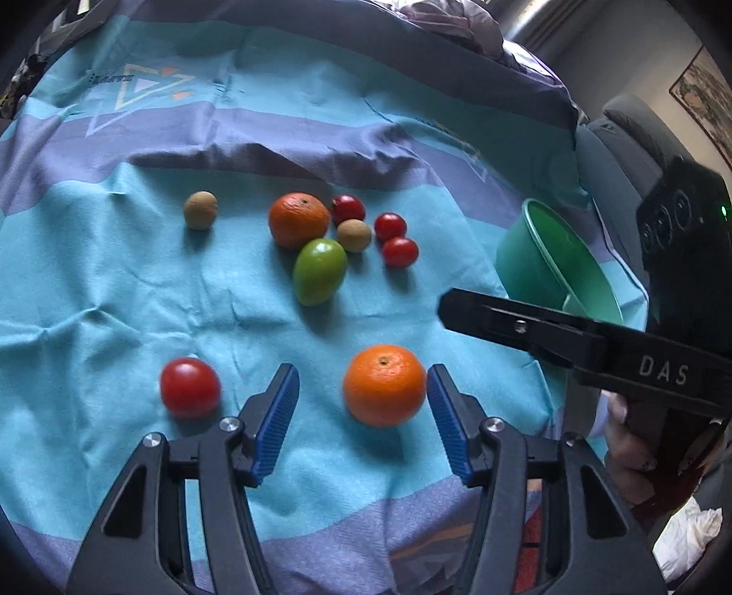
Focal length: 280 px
> Starting at the green fruit near (318, 271) and applying the offset to the red tomato near (190, 388) twice, on which side of the red tomato near (190, 388) do you land, left or right?
left
> If you reflected this image in a mirror held along its side edge, would the reflection show the red tomato near (190, 388) to the left or right of the green fruit near (318, 271)?
right
> Which of the green fruit near (318, 271) or the red tomato near (190, 388) has the larger y coordinate if y increases upward in the image?
the green fruit
> Would the green plastic bowl near (555, 270) get closer to the centre if the camera's view shifted right?
yes
